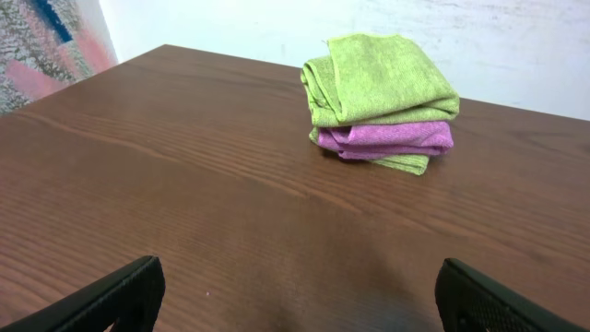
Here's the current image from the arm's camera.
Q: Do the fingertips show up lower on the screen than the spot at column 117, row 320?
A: No.
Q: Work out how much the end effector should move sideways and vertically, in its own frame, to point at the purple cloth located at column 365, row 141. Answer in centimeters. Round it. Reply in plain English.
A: Move the gripper 7cm to the right and 4cm down.
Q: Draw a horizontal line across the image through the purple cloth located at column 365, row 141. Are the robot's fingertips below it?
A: Yes.
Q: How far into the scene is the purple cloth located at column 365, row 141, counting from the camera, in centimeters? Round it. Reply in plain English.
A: I'd say 32cm.
